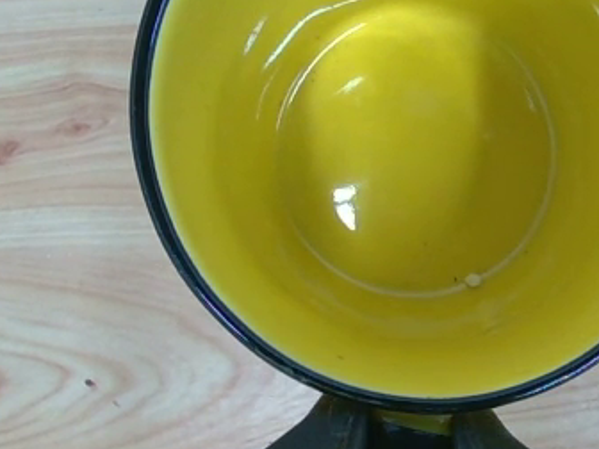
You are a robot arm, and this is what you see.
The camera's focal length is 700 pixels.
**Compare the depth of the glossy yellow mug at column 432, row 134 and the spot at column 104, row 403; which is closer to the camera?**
glossy yellow mug at column 432, row 134

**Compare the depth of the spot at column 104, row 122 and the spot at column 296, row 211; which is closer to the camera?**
spot at column 296, row 211

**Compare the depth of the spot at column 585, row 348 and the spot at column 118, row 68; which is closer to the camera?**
spot at column 585, row 348

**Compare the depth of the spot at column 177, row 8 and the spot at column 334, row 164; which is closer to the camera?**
spot at column 177, row 8

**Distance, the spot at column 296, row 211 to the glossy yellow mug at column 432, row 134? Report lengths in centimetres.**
3

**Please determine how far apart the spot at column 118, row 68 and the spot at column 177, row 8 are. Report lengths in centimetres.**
11

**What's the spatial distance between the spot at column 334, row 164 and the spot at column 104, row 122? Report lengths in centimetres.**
9

